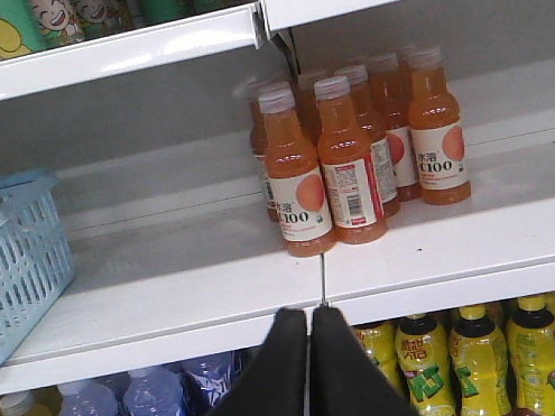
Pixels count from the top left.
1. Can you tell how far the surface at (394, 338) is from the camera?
~72.1 centimeters
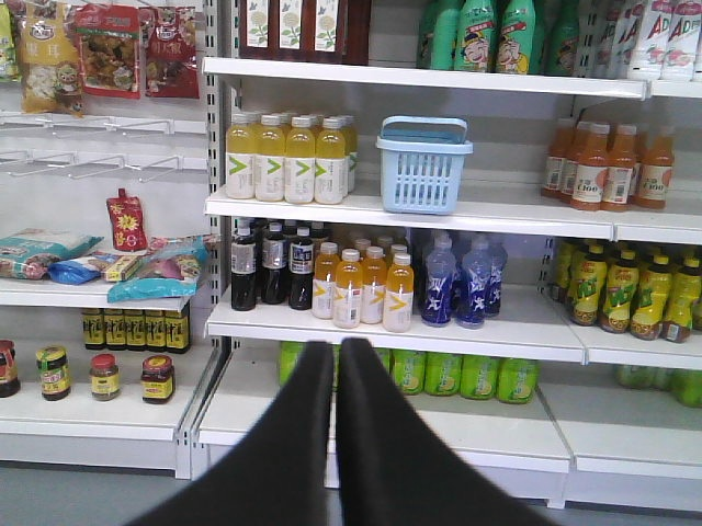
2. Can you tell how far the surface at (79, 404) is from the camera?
~137.8 centimeters
